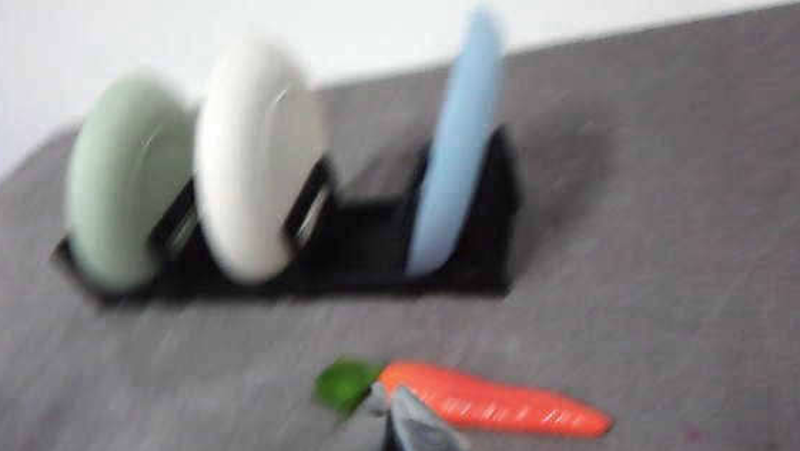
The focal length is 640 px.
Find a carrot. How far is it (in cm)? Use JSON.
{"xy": [494, 401], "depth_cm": 38.4}
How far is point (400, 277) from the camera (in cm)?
49.8
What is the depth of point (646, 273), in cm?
45.3
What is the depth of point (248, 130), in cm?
43.0
